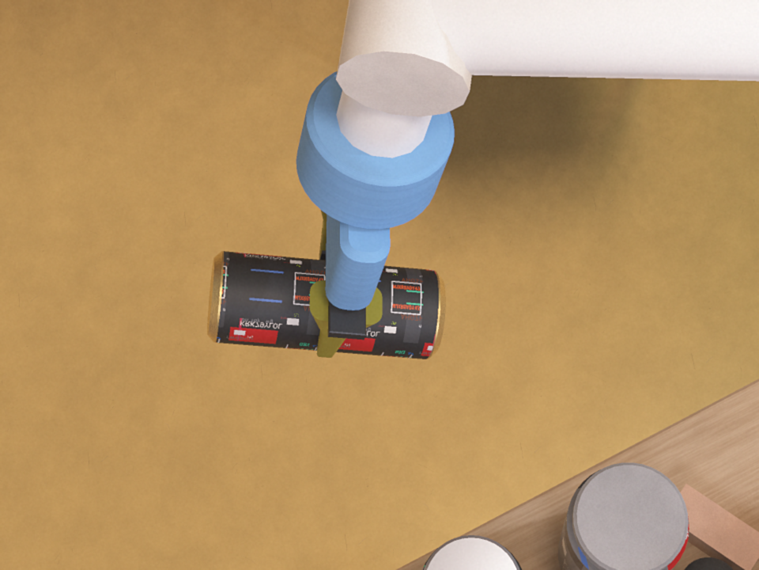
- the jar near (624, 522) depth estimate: 795 millimeters.
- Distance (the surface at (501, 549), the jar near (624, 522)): 77 millimeters.
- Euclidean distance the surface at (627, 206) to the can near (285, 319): 1306 millimeters.
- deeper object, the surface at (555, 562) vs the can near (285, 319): The surface at (555, 562).
